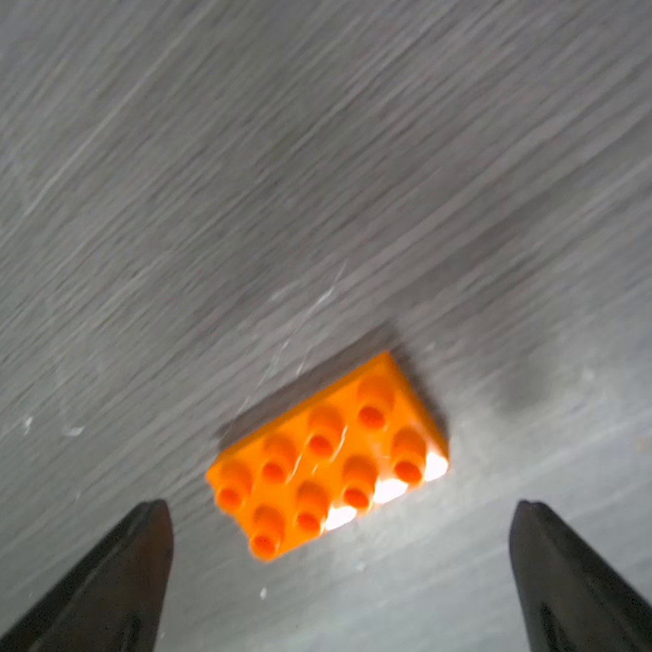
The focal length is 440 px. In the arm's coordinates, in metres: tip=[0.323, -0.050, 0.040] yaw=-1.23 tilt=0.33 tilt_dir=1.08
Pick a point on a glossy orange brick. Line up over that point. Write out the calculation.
Glossy orange brick: pixel (356, 447)
Spot straight below the gripper: (375, 467)
Gap right in the image ≈ -0.006 m
Gap up in the image ≈ 0.003 m
Image right, in the arm's axes = (cos(yaw), sin(yaw)) = (cos(-1.23), sin(-1.23)) = (0.334, -0.942)
Image up, in the arm's axes = (-sin(yaw), cos(yaw)) = (0.942, 0.334)
Move = gap right * image right + gap up * image up = -0.006 * (0.334, -0.942) + 0.003 * (0.942, 0.334) = (0.001, 0.007) m
Target = tip + move = (0.323, -0.050) + (0.001, 0.007) = (0.324, -0.043) m
Distance to move = sqrt(0.001^2 + 0.007^2) = 0.007 m
Lined up already (within 0.02 m)? 0.007 < 0.02, so yes
